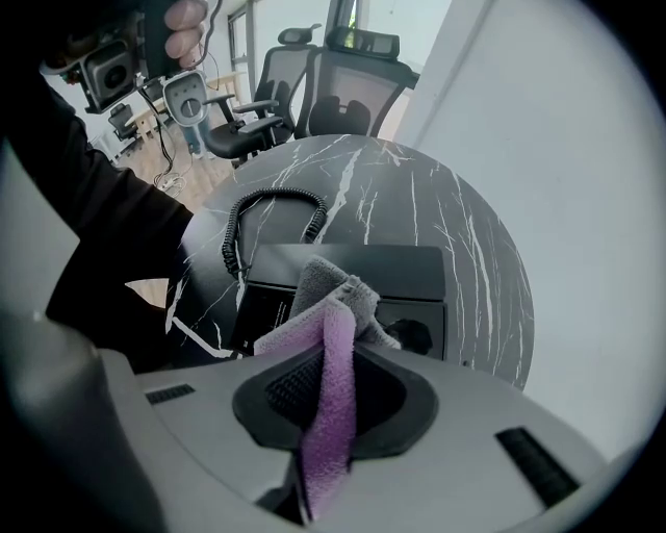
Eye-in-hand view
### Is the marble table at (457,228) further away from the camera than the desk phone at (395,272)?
Yep.

